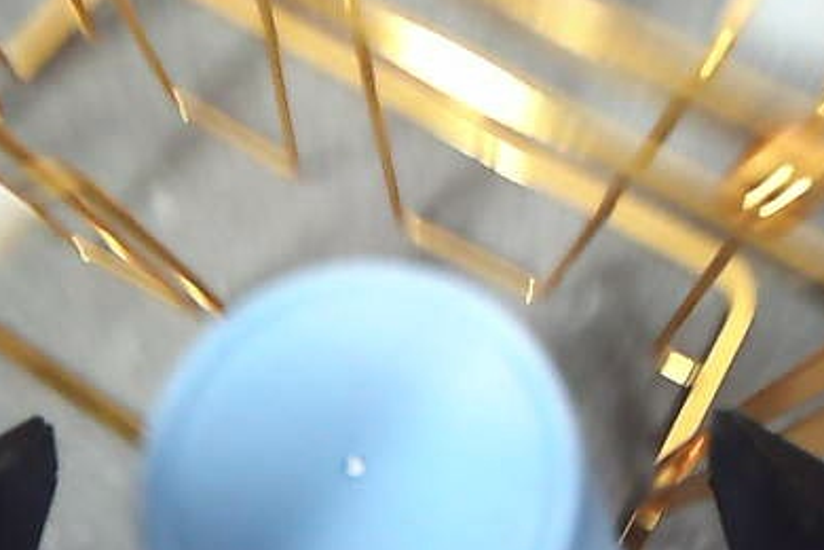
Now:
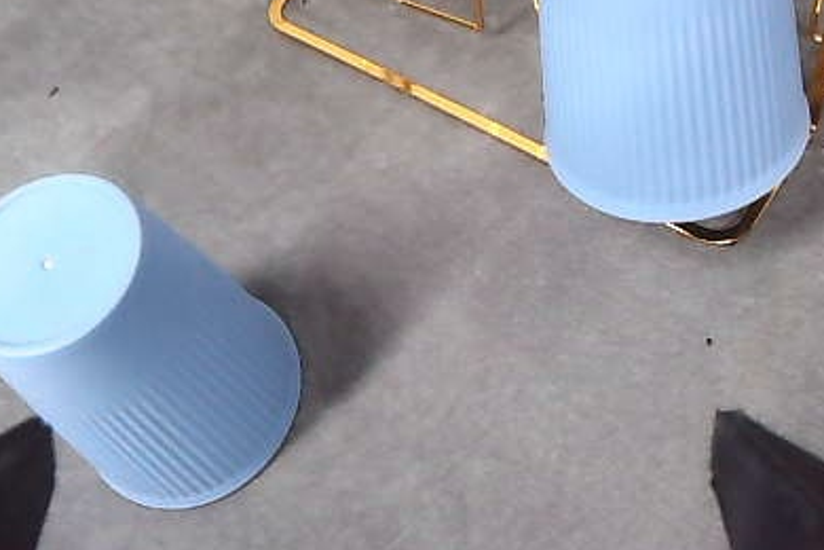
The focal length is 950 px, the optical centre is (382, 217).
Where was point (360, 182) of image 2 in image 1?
out of view
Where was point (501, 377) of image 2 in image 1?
out of view
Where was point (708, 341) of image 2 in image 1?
out of view
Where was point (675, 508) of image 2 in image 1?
out of view
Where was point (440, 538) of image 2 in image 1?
out of view
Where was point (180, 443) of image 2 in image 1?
out of view
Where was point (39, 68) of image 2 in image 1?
out of view
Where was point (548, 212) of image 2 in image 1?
out of view
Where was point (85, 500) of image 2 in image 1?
out of view
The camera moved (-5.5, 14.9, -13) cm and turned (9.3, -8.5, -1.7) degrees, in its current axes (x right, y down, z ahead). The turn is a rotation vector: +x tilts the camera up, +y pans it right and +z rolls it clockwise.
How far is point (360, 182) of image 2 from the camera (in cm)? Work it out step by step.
Same point in image 1: out of view, so can't triangulate
Depth ~ 38.0 cm
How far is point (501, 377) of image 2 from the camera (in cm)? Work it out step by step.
Same point in image 1: out of view, so can't triangulate
Depth ~ 32.8 cm
